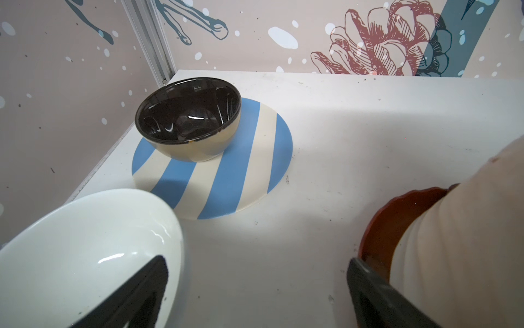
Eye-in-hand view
Q: Give the distance from the end effector fingertips to the white bowl at pixel (84,242). Tell me briefly.
A: It's 128mm.
